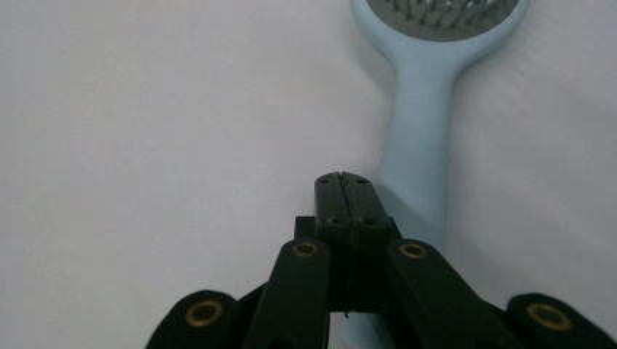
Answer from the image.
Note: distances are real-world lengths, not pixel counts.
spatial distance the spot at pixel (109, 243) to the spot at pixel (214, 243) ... 5.0 cm
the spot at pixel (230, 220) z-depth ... 13.3 cm
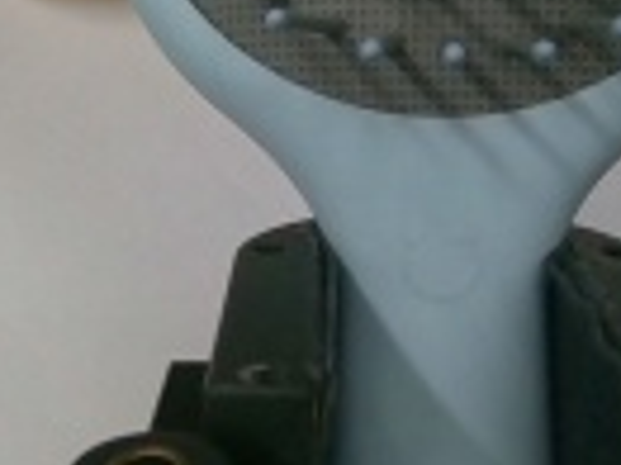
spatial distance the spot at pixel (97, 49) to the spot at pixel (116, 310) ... 7.2 cm
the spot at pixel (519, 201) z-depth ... 8.6 cm
